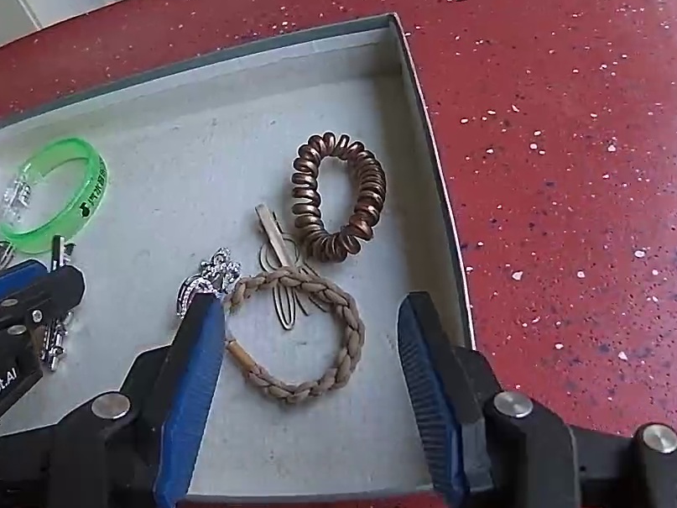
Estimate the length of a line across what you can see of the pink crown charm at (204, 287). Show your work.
Physical size ≈ 3.2 cm
Edge pixels: (176, 309), (236, 263)
Size in pixels = √((236 − 176)² + (309 − 263)²) = 76 px
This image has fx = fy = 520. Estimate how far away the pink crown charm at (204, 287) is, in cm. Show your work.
Depth = focal length × physical size ÷ size in pixels = 520 × 3.2 ÷ 76 = 21.9 cm
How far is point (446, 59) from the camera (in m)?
0.270
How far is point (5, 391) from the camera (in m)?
0.131
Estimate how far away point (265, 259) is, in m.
0.213
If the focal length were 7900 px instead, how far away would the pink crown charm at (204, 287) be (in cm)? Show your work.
Depth = focal length × physical size ÷ size in pixels = 7900 × 3.2 ÷ 76 = 332.6 cm
